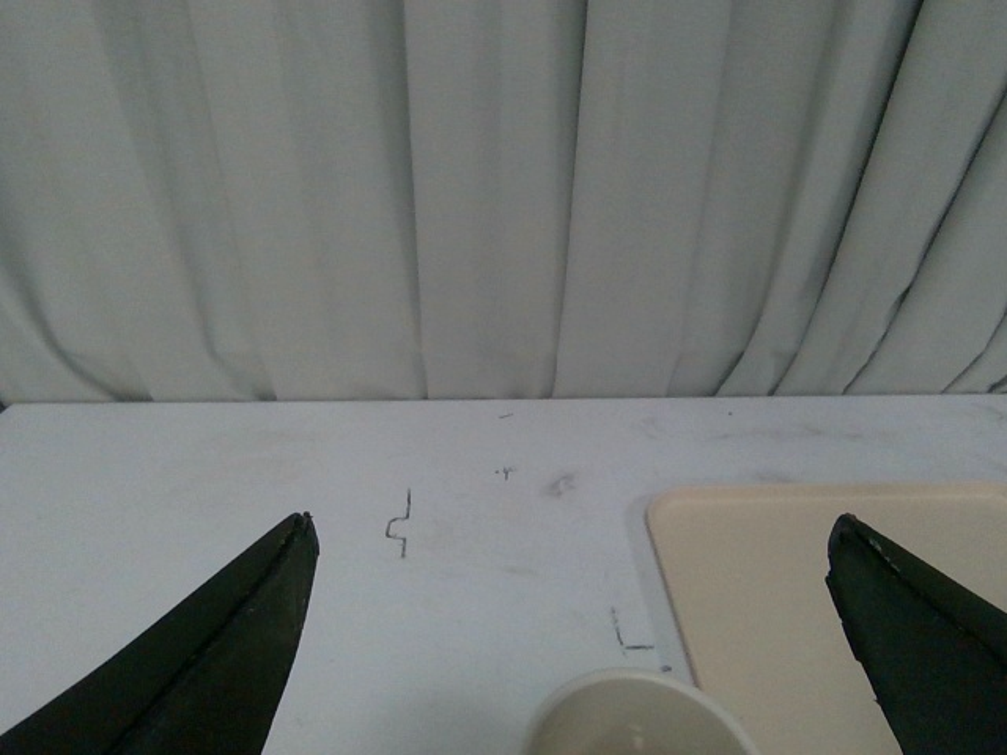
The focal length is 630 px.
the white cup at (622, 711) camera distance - 26.8 cm.
